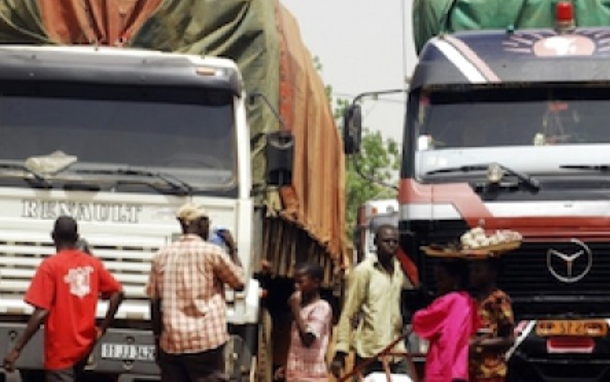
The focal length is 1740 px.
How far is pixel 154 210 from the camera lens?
1095 cm

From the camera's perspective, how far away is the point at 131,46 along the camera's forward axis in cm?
1230

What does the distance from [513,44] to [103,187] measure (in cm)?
280

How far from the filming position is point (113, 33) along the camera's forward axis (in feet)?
40.8

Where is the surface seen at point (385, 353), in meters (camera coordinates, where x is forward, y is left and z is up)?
(9.29, -0.43, -0.87)

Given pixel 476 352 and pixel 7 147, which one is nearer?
pixel 476 352

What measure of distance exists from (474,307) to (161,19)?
4392 mm

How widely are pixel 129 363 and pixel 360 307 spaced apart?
5.55ft

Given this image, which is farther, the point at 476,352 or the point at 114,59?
the point at 114,59

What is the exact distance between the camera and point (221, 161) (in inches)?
443

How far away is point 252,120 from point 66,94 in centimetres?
162

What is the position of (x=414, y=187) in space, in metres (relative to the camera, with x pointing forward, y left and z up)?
(10.96, -0.69, 0.02)

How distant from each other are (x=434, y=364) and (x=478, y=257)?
2.09 ft

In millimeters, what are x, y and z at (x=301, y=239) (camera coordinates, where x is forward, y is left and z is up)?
(15079, 30, -422)

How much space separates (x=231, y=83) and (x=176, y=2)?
1345 millimetres

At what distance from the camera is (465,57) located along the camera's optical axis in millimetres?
11202

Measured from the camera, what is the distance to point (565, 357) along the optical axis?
1057cm

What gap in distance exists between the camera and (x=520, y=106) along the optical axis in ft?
36.7

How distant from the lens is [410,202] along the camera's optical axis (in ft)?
35.8

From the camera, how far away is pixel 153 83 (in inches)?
443

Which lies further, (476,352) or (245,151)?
(245,151)
